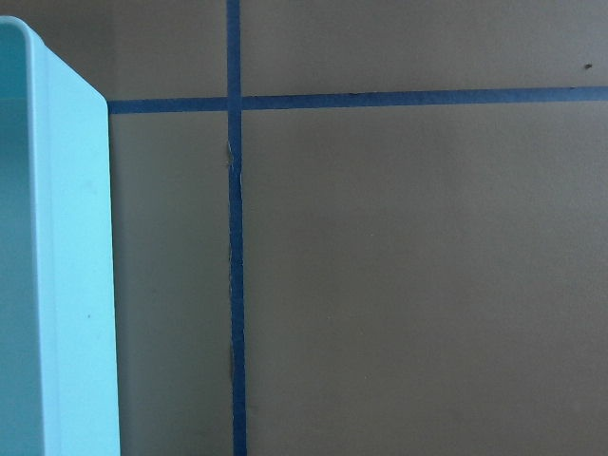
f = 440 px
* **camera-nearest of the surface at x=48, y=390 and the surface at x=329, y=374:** The surface at x=48, y=390.
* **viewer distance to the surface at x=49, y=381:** 23 centimeters.
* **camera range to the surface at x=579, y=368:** 32 centimeters.
